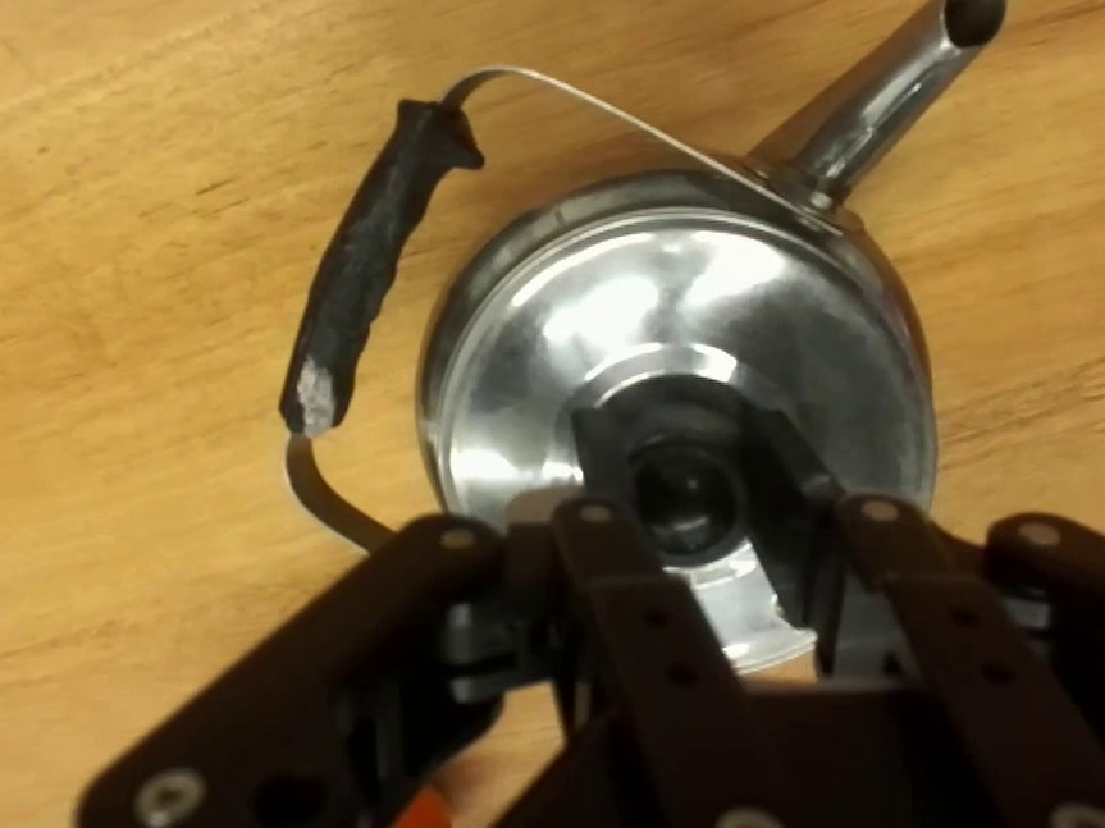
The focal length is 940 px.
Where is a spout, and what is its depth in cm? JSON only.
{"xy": [838, 135], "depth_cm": 17.4}
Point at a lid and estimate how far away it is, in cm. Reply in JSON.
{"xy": [672, 288], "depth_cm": 17.3}
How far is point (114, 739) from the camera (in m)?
0.312
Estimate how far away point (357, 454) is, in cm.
27.5
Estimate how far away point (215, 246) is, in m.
0.260
